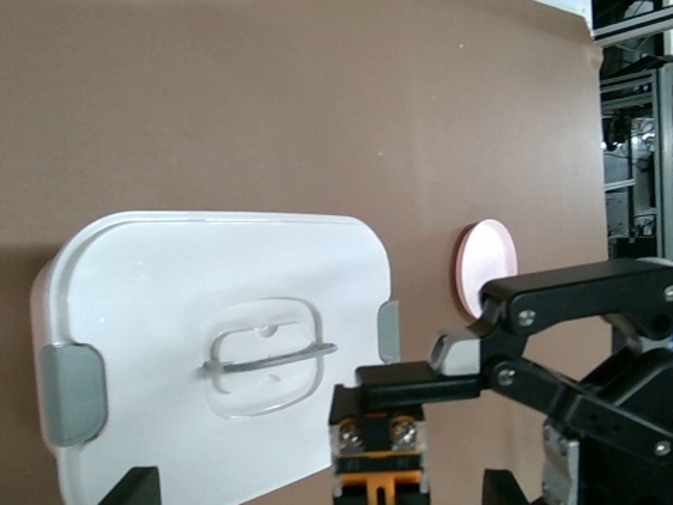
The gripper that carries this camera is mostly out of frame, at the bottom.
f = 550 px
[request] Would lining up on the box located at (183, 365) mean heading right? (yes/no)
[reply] no
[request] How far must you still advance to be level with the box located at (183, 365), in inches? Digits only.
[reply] 9
